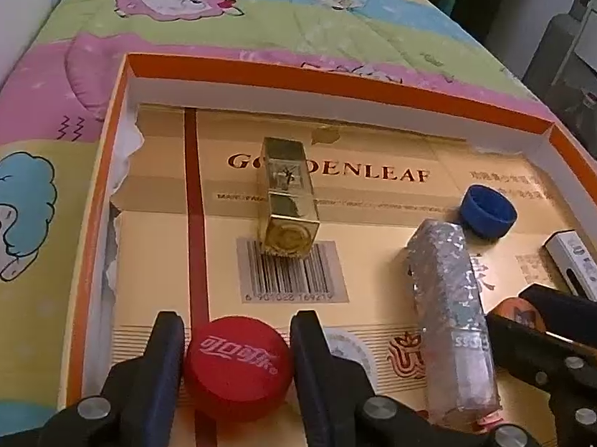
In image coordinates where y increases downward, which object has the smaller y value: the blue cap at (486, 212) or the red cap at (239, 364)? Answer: The blue cap.
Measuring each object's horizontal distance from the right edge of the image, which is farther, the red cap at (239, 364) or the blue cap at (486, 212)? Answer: The red cap.
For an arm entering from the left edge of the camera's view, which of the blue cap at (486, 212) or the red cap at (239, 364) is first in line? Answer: The red cap.
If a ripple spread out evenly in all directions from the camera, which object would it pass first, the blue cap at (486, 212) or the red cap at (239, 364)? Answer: The red cap.
